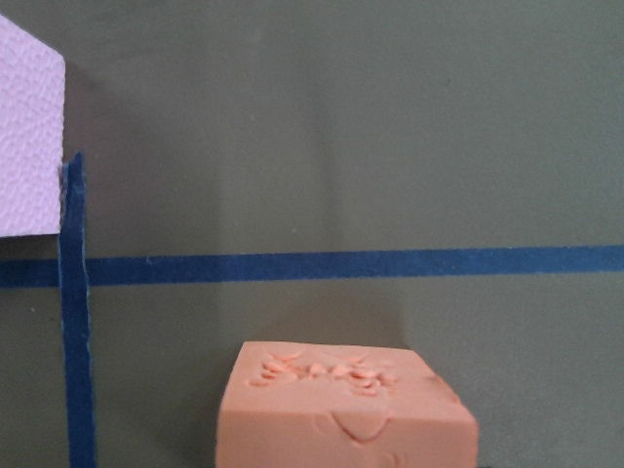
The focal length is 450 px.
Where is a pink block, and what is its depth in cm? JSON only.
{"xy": [31, 67], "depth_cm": 13.4}
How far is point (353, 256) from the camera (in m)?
0.164
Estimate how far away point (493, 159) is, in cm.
16.5
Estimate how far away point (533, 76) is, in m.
0.164
